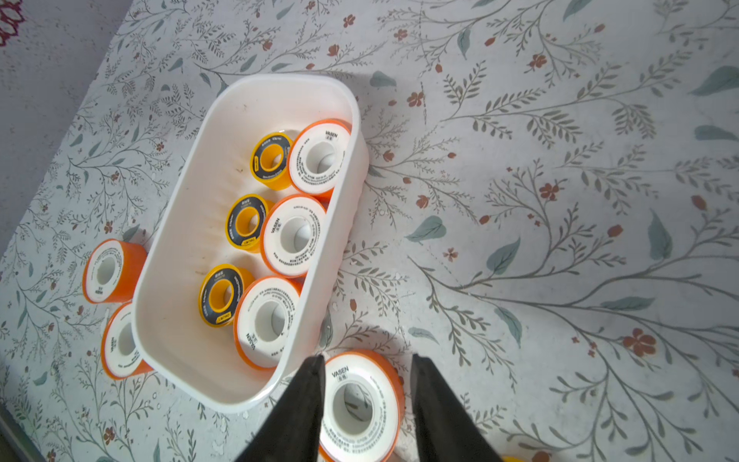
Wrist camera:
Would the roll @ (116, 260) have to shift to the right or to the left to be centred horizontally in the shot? right
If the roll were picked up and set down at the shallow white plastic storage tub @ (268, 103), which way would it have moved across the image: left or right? right
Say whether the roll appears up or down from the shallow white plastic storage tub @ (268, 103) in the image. down
